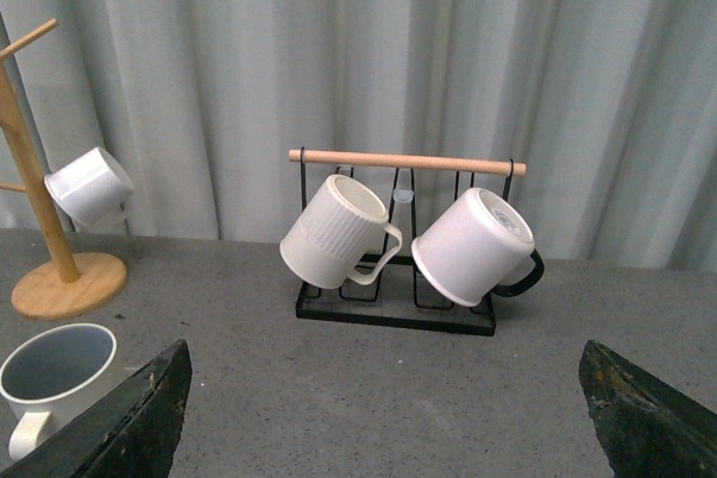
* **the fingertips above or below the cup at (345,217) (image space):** below
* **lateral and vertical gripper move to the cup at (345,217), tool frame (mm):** 1 left and 135 down
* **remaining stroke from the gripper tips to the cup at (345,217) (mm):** 334
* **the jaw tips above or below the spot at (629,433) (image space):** above
